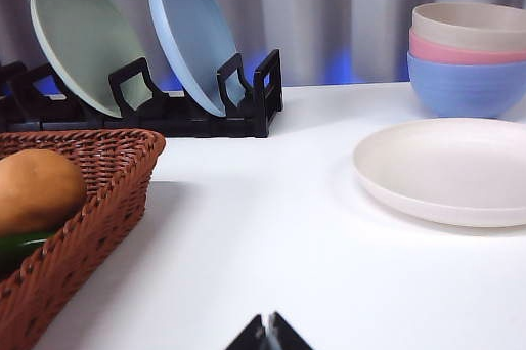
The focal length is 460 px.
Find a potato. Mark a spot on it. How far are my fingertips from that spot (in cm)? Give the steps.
Where the fingertips would meet: at (271, 347), depth ~ 12.3 cm
Potato: at (33, 187), depth ~ 33.6 cm
Ahead = object depth - fingertip depth = 33.6 - 12.3 = 21.3 cm
Right of the fingertips ~ -17.1 cm
Down from the fingertips ~ -6.5 cm
Straight-line distance = sqrt(ahead**2 + right**2 + down**2) = sqrt(21.3**2 + (-17.1)**2 + (-6.5)**2) = 28.1 cm
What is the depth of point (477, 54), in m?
0.476
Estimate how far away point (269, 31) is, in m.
0.758
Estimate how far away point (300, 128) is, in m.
0.601
